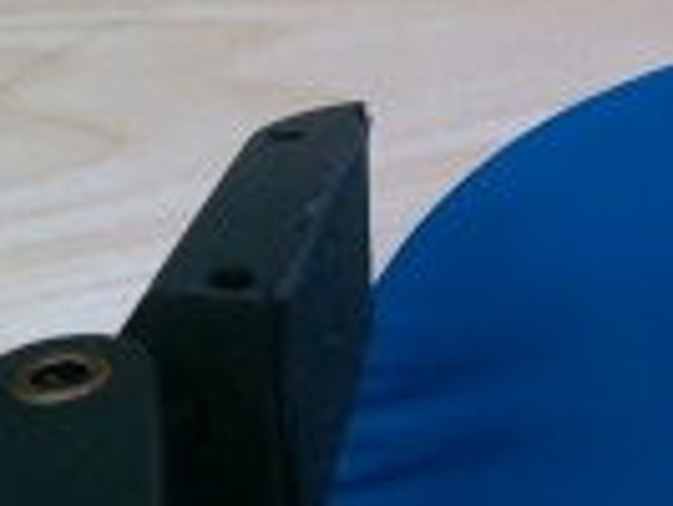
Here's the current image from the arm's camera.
distance camera the surface at [32, 68]
Measure in inches. Just the number. 8.3
Quick one: depth of the surface at [32, 432]? Measure in inches. Just the number. 2.8
Does the surface at [417, 22] appear deeper in the image than the surface at [296, 225]? (Y/N) Y.
Check whether the distance from the camera to the surface at [624, 371] exceeds 3.3 inches. (Y/N) Y.
What depth would a depth sensor at the camera report for the surface at [88, 73]? Measure in inches. Just the number. 8.3
Tell me the distance from the viewpoint to the surface at [457, 503]. Measure in inches. Just the number. 5.6
